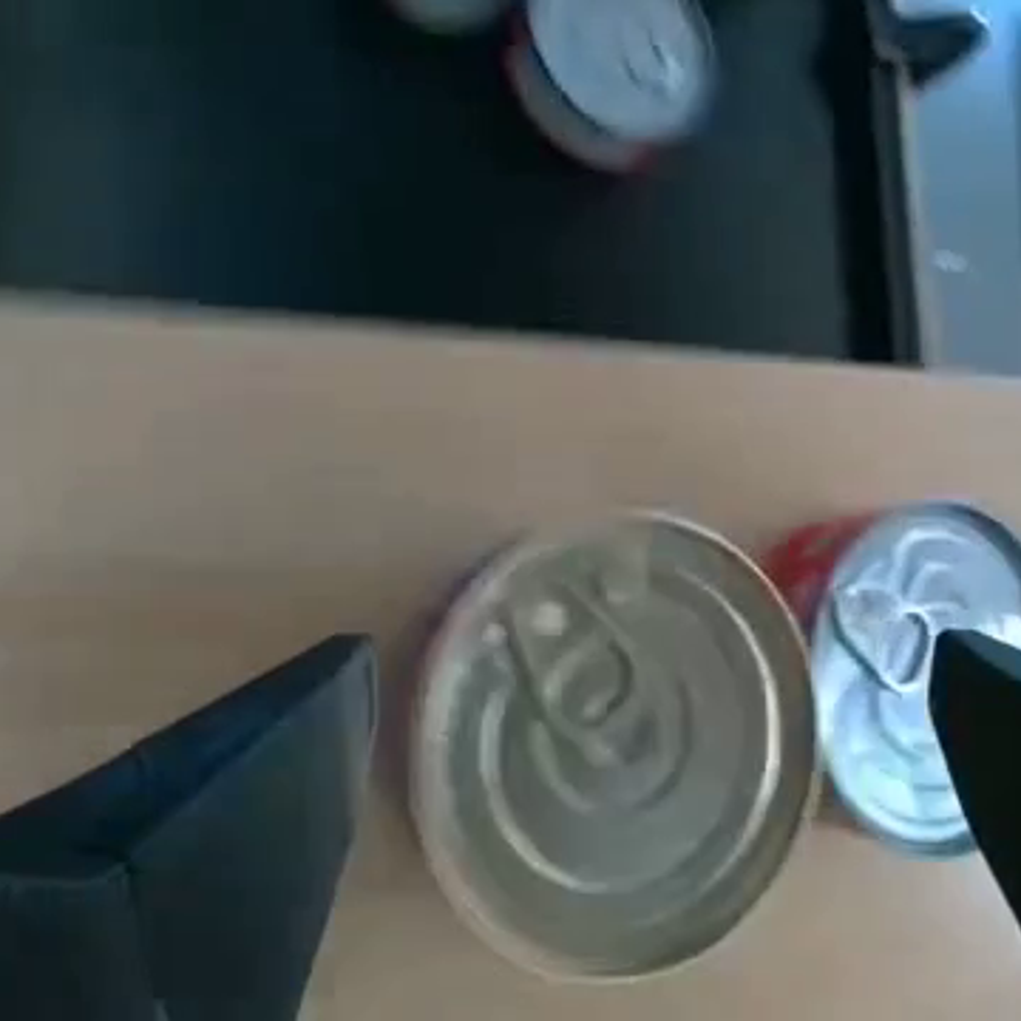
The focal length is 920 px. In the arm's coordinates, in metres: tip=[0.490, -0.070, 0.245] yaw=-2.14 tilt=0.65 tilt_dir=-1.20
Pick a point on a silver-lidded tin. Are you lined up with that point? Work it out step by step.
Silver-lidded tin: pixel (619, 721)
Spot straight below the gripper: (491, 661)
Error right in the picture ≈ 0.028 m
Error up in the picture ≈ -0.012 m
Picture right, in the arm's axes = (cos(yaw), sin(yaw)) = (cos(-2.14), sin(-2.14)) = (-0.539, -0.842)
Picture up, in the arm's axes = (-sin(yaw), cos(yaw)) = (0.842, -0.539)
Move = error right × picture right + error up × picture up = 0.028 × (-0.539, -0.842) + (-0.012) × (0.842, -0.539) = (-0.025, -0.017) m
Target = tip + move = (0.490, -0.070) + (-0.025, -0.017) = (0.465, -0.087) m
Length of the move = √((-0.025)² + (-0.017)²) = 0.030 m
Lined up (within 0.02 m)? 0.030 ≥ 0.02, so no
